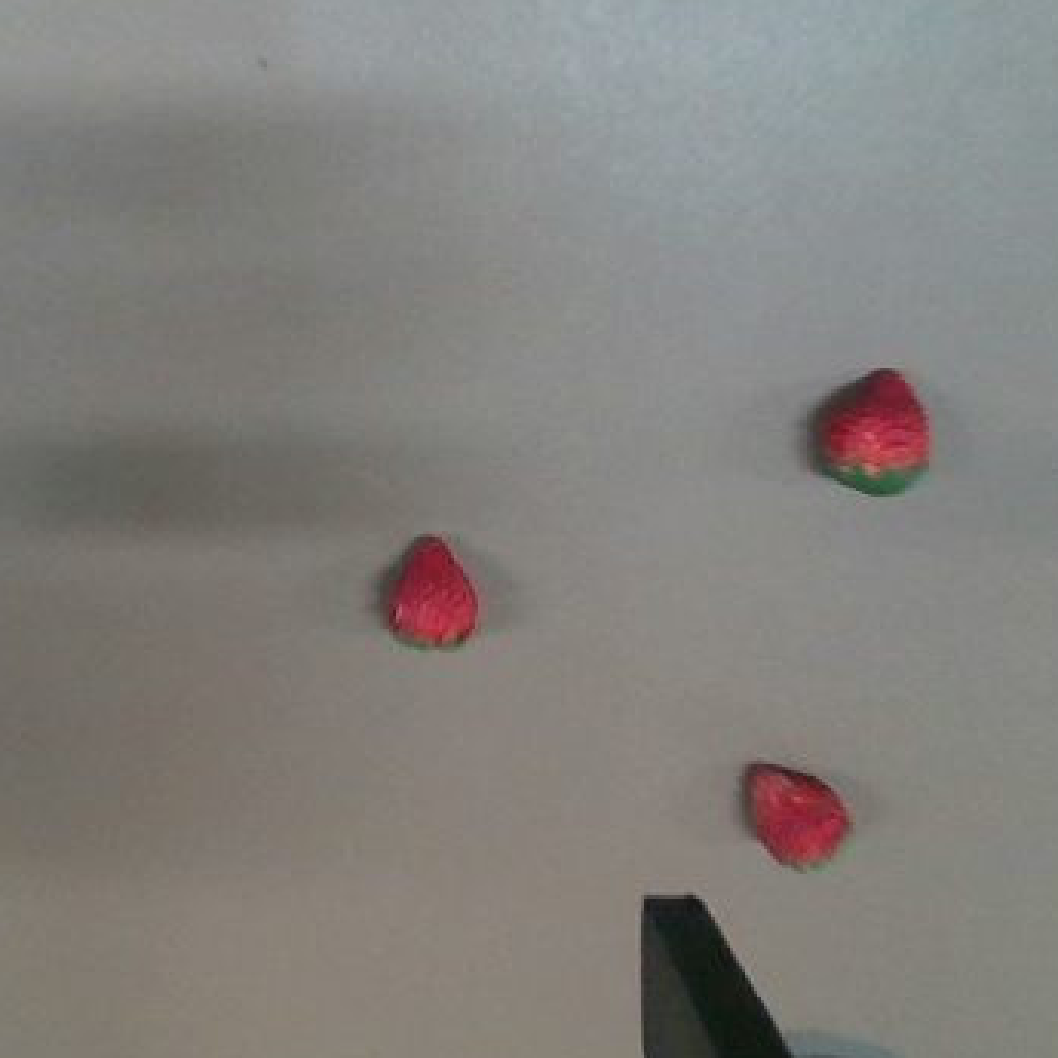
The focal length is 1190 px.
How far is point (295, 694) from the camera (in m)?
0.418
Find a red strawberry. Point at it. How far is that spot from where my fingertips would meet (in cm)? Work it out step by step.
Where the fingertips would meet: at (294, 918), depth ≈ 16.4 cm
Red strawberry: at (798, 811), depth ≈ 40.3 cm
Forward = object depth - fingertip depth = 40.3 - 16.4 = 23.9 cm
Right of the fingertips ≈ 15.6 cm
Down from the fingertips ≈ 5.1 cm
Straight-line distance = √(forward² + right² + down²) = √(23.9² + 15.6² + 5.1²) = 29.0 cm
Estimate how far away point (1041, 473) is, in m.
0.374
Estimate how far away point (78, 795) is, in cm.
43.7
